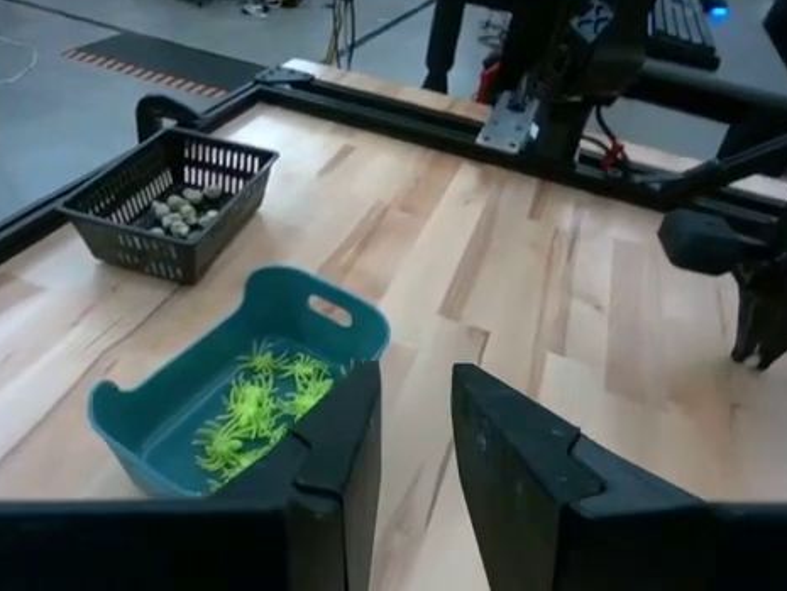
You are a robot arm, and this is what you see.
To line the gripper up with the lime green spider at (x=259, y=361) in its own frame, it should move 8.2 centimeters to the left and 11.0 centimeters down.
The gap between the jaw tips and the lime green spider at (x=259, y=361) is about 26.3 centimeters.
